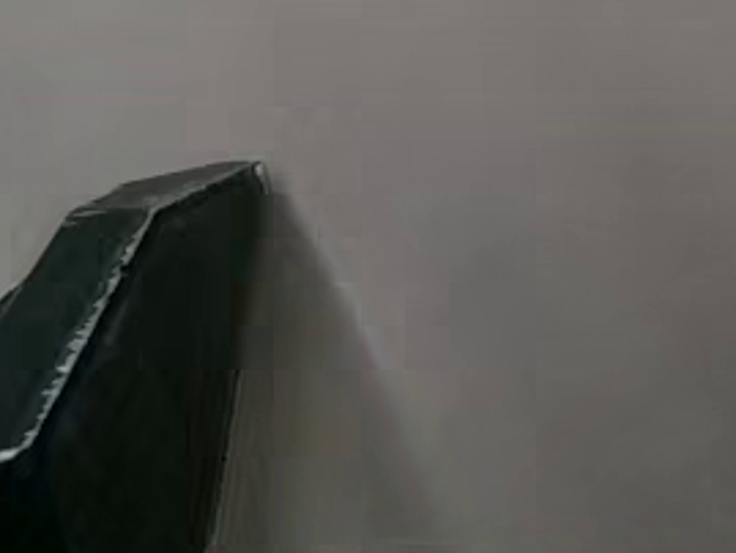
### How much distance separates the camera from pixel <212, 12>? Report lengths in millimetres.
112 millimetres

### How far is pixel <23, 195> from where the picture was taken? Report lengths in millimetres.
109 millimetres

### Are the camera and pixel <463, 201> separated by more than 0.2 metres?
No

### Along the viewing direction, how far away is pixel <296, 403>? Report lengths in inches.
4.0 inches

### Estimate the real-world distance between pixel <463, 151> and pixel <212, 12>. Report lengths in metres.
0.030 metres

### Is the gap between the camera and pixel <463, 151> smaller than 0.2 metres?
Yes

